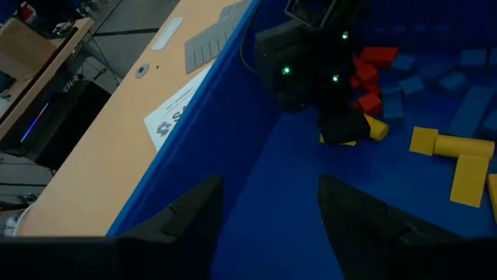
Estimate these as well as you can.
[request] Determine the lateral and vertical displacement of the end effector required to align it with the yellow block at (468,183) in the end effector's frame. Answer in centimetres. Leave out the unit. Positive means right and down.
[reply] (27.5, 10.7)
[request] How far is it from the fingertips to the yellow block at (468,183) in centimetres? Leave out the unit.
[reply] 35.2
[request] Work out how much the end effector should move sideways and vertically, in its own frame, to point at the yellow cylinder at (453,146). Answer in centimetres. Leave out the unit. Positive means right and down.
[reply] (26.9, 6.8)
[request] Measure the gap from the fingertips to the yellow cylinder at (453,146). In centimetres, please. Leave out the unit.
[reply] 35.7
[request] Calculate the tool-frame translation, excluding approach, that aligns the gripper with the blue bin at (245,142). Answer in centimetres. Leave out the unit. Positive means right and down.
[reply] (-2.0, 10.7)
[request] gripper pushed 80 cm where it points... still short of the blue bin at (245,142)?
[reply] No.
